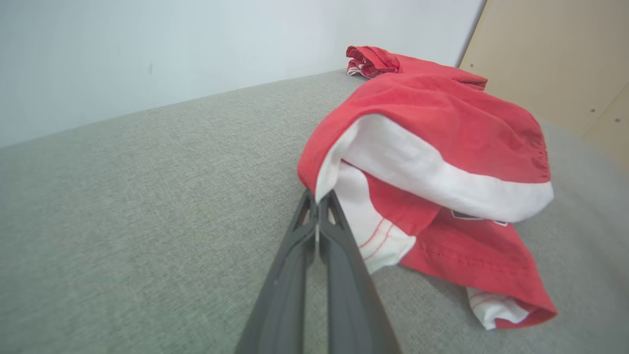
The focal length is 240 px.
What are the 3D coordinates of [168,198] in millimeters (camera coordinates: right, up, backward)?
(-94, -8, -153)

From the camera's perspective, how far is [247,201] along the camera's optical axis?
158mm

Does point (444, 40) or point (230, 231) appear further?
point (444, 40)

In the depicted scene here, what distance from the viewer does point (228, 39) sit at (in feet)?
1.383

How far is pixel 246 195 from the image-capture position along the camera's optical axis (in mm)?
162

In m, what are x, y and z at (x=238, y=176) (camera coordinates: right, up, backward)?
(-0.056, 0.008, -0.175)

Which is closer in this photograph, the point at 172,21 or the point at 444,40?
the point at 172,21

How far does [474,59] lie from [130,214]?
132.5 cm

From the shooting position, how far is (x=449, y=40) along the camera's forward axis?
91.8 cm

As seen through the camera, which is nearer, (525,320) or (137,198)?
(525,320)

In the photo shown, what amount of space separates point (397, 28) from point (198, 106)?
0.692 metres

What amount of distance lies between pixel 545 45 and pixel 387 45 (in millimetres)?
584

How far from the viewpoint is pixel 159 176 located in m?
0.166

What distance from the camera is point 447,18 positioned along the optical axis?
82.8 centimetres

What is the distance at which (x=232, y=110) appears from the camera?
0.256 meters

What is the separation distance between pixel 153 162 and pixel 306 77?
0.900 feet

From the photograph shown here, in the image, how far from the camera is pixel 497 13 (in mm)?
882

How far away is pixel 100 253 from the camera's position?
12.0 centimetres

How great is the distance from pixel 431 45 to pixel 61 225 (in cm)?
107.3

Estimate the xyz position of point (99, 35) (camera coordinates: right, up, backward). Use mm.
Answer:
(-295, 208, -310)

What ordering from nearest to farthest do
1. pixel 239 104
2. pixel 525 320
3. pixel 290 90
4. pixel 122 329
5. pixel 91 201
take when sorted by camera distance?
pixel 122 329, pixel 525 320, pixel 91 201, pixel 239 104, pixel 290 90

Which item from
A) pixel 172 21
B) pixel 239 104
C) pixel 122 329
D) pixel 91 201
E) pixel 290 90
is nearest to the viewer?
pixel 122 329

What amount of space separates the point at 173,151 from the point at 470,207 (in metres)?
0.208
